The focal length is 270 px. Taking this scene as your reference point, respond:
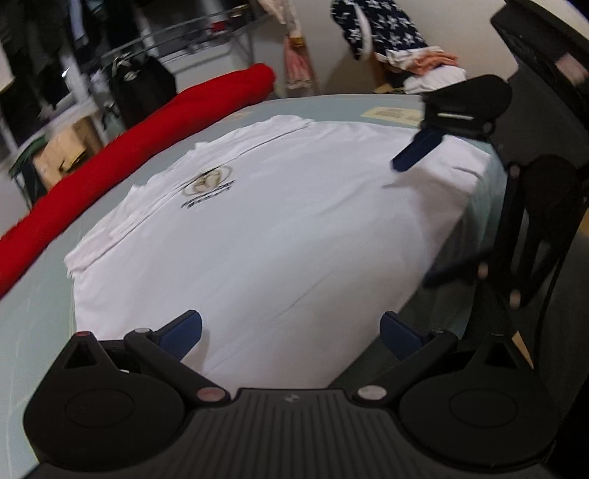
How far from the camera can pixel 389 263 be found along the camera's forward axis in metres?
0.181

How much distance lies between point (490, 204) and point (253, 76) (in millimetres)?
953

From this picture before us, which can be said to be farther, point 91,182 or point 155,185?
point 91,182

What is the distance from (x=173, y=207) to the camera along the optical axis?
0.341 m

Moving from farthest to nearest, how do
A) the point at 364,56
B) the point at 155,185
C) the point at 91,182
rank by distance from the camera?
the point at 364,56 > the point at 91,182 > the point at 155,185

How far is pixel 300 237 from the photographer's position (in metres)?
0.221

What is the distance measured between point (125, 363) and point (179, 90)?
2728 mm

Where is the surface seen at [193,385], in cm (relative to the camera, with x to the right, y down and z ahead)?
(-2.7, 3.6, 6.4)

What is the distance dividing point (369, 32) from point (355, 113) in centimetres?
85.3

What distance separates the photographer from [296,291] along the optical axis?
18.1 centimetres

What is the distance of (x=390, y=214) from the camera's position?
0.709 ft

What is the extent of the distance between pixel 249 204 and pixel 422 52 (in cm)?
112.4

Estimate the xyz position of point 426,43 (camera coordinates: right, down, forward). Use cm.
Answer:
(69.2, -106.3, 99.8)

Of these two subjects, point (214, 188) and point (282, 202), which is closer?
point (282, 202)

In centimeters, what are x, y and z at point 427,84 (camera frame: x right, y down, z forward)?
(53.3, -65.5, 85.4)

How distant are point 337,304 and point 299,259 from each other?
0.050m

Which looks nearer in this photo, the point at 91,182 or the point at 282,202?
the point at 282,202

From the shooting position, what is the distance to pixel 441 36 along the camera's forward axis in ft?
3.033

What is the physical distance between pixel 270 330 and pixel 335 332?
0.131 ft

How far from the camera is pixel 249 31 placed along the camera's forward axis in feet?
6.201

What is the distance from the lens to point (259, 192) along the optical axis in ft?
0.981

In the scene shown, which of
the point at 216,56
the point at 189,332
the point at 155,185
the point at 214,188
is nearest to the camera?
the point at 189,332

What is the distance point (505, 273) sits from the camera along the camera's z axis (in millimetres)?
115
